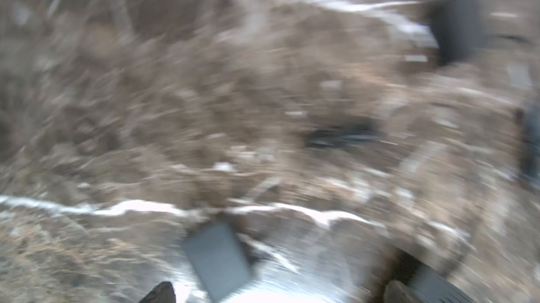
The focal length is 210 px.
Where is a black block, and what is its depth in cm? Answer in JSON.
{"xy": [214, 249], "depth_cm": 14.3}
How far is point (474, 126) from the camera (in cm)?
20.2
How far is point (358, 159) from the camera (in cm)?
18.2
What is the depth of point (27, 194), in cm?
14.1
